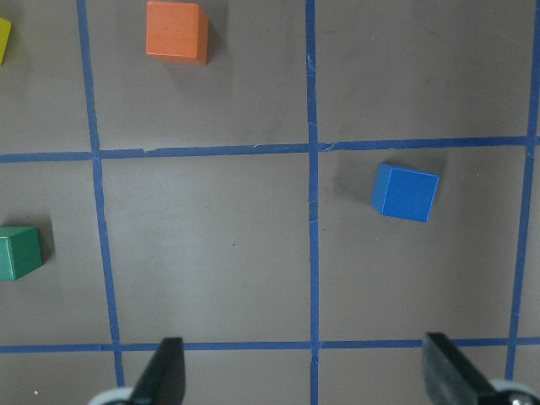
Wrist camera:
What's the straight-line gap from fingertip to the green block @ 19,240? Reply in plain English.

Distance is 0.397 m.

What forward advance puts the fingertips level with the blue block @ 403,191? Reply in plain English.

0.238 m more.

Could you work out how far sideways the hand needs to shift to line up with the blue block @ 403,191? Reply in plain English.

0.119 m right.

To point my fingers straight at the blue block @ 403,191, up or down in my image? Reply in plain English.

In the picture, up.

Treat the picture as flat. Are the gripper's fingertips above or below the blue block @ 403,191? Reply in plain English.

In the picture, the gripper's fingertips are below the blue block @ 403,191.

